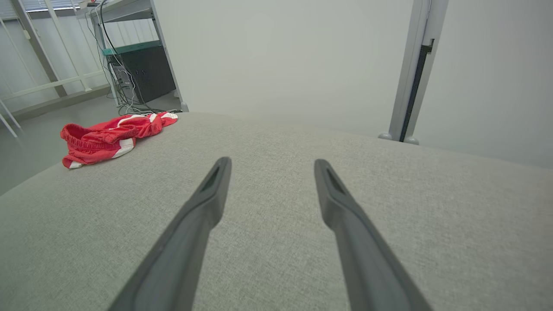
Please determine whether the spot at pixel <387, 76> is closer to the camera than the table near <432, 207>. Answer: no
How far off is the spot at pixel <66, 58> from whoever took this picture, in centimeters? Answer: It's about 236.5 centimeters away.
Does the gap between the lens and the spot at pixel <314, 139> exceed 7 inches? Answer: yes
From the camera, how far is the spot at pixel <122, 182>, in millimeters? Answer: That's 324 millimeters.
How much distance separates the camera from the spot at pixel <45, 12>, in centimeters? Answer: It's about 210.6 centimeters away.
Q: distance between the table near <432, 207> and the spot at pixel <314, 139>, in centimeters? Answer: Looks like 21.3 centimeters.
